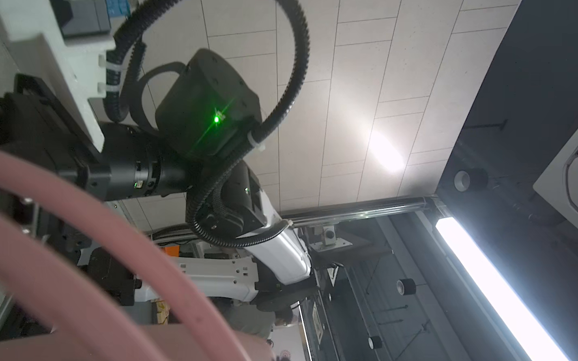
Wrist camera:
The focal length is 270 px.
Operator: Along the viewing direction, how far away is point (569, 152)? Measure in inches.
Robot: 63.7 in
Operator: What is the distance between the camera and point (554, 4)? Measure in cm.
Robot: 237.0 cm
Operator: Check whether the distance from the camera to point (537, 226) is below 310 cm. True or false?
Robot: true
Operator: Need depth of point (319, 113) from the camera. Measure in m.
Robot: 0.676 m
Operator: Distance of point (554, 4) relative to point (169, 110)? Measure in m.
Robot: 3.201 m
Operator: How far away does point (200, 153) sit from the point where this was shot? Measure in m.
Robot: 0.220 m
